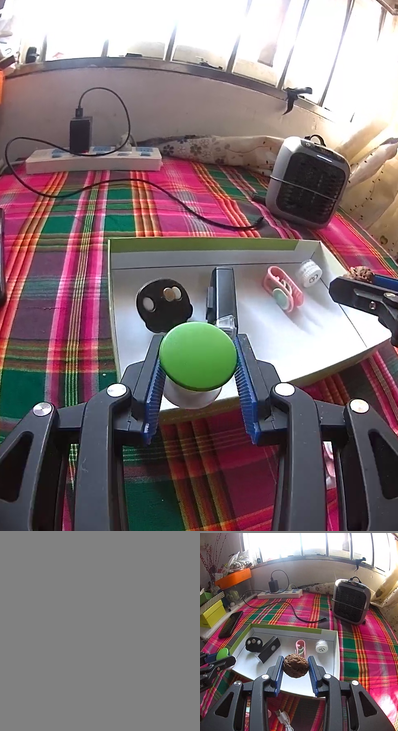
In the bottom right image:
<question>Camera-to-brown walnut seen at [296, 667] range? Round it.</question>
<answer>~0.10 metres</answer>
<question>Camera-to-spot at pixel [358, 645] range? Round it.</question>
<answer>~0.21 metres</answer>
<question>Camera-to-spot at pixel [273, 647] range? Round it.</question>
<answer>~0.20 metres</answer>
